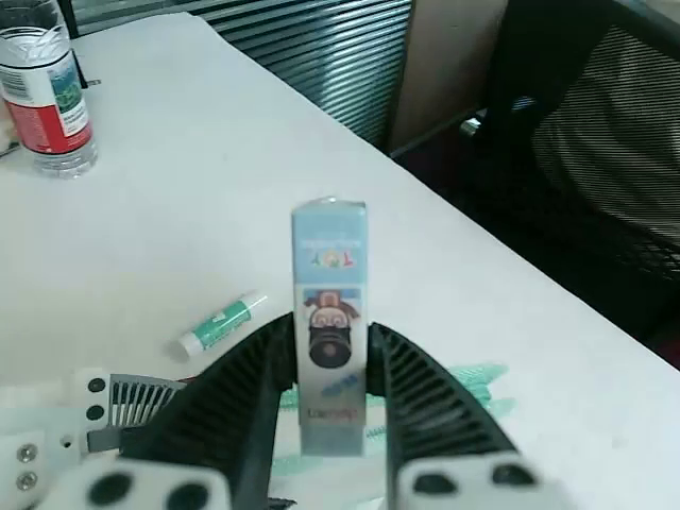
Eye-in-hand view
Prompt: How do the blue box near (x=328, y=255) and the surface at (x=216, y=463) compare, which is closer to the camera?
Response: surface at (x=216, y=463)

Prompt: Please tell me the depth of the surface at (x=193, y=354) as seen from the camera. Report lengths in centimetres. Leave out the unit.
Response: 38.4

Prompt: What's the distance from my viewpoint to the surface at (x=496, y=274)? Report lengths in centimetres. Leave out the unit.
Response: 51.2

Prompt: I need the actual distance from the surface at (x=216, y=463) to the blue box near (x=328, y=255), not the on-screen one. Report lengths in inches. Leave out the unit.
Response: 2.2

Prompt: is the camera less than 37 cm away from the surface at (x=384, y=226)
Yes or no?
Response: no

